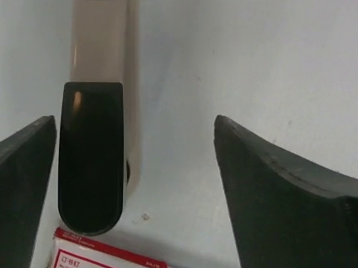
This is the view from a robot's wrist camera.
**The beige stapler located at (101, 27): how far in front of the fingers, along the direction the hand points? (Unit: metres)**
0.028 m

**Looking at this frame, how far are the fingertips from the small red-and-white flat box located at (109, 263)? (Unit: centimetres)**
8.5 cm

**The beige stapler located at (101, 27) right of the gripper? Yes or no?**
no

